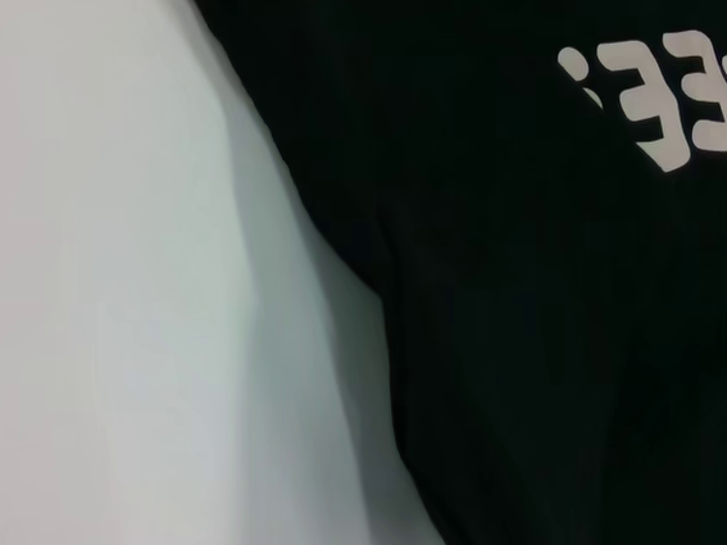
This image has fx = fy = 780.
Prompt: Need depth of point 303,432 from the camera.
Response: ~211 millimetres

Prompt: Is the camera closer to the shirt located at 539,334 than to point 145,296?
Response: No

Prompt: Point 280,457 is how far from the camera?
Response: ~206 millimetres

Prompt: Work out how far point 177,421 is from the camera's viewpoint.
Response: ~195 millimetres

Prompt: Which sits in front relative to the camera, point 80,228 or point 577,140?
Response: Point 80,228

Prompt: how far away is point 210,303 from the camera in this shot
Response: ~207 millimetres

